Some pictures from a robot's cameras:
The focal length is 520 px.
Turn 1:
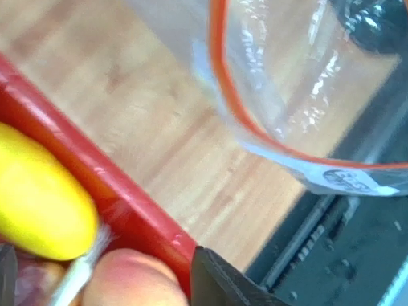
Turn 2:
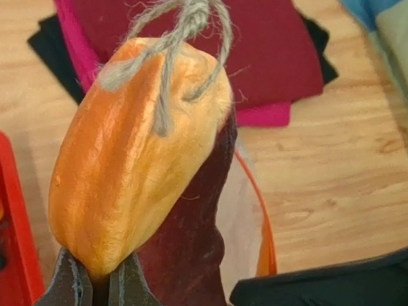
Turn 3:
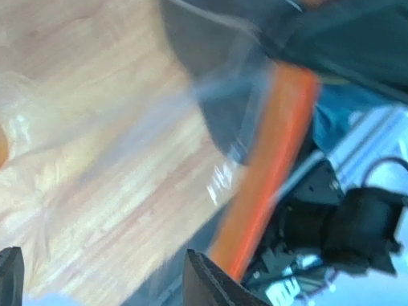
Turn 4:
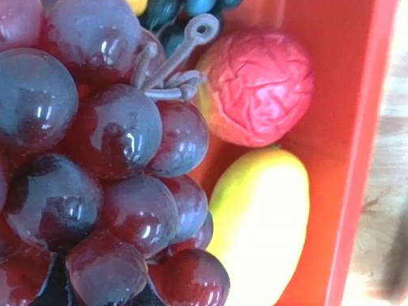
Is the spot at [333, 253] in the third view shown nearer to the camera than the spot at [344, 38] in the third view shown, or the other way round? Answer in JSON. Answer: {"result": "spot at [344, 38] in the third view shown"}
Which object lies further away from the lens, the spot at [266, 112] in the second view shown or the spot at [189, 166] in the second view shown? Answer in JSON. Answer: {"result": "spot at [266, 112] in the second view shown"}
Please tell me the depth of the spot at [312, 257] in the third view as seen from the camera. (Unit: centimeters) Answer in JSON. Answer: {"result_cm": 65.6}
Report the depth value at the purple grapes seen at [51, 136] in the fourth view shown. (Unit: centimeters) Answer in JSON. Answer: {"result_cm": 11.1}
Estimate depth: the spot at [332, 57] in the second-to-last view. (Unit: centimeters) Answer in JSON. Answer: {"result_cm": 15.1}
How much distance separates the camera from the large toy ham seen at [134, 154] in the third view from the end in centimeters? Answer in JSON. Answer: {"result_cm": 11.0}
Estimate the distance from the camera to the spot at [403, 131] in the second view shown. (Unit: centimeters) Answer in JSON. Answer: {"result_cm": 67.8}
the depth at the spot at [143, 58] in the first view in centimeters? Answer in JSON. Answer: {"result_cm": 41.7}
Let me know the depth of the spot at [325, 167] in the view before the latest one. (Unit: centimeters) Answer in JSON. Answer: {"result_cm": 69.3}
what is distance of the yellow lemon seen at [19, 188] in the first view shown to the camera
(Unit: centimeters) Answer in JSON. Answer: {"result_cm": 28.9}
